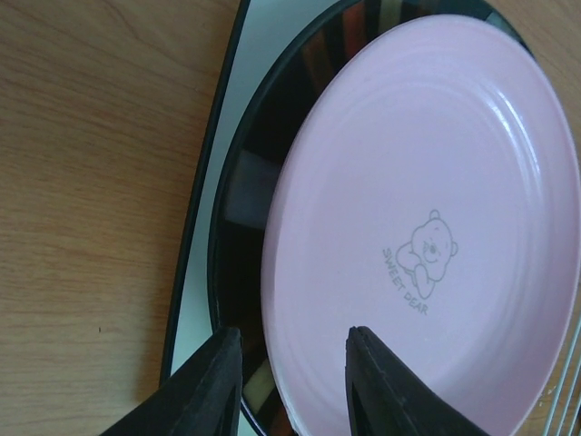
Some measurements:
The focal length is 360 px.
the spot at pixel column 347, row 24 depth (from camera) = 5.0 in.
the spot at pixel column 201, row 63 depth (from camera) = 5.9 in.
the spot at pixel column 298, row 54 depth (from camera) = 4.6 in.
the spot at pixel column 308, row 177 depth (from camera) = 5.3 in.
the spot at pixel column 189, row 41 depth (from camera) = 5.7 in.
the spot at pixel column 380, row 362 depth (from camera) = 2.8 in.
